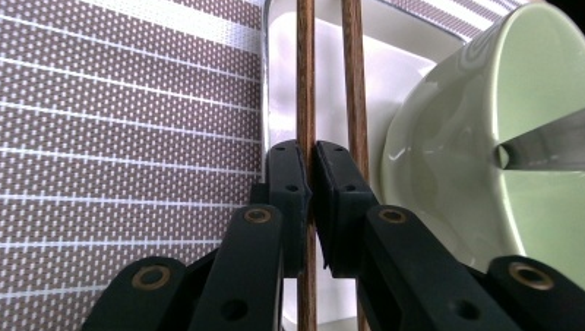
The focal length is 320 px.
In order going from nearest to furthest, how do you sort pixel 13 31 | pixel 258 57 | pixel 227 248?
1. pixel 227 248
2. pixel 13 31
3. pixel 258 57

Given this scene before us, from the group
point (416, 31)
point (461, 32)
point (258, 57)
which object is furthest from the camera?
point (461, 32)

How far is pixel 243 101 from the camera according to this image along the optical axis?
0.124 metres

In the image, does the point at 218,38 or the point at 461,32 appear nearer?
the point at 218,38

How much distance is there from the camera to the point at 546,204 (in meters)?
0.163

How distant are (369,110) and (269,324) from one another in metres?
0.127

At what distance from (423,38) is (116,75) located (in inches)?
6.01

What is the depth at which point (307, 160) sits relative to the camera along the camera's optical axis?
4.06 inches

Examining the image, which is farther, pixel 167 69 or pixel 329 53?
pixel 329 53

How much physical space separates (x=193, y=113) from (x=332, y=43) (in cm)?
7.6

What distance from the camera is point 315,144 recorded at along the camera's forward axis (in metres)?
0.107

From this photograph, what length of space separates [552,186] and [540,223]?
0.066 feet

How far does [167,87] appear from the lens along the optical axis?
0.108 meters

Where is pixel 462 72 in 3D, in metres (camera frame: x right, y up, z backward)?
(0.055, 0.030, -0.103)

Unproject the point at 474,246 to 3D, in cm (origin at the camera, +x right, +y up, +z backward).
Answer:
(5.3, -2.4, -9.3)

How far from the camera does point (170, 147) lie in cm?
10.6

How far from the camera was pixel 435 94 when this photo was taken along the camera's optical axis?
11.1 cm

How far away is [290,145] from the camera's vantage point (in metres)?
0.103

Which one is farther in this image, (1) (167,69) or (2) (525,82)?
(2) (525,82)

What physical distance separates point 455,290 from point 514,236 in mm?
43

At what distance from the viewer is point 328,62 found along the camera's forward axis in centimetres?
14.6

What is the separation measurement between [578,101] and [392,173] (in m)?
0.100

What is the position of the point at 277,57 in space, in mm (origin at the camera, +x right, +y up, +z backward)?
(-6, 44, -132)
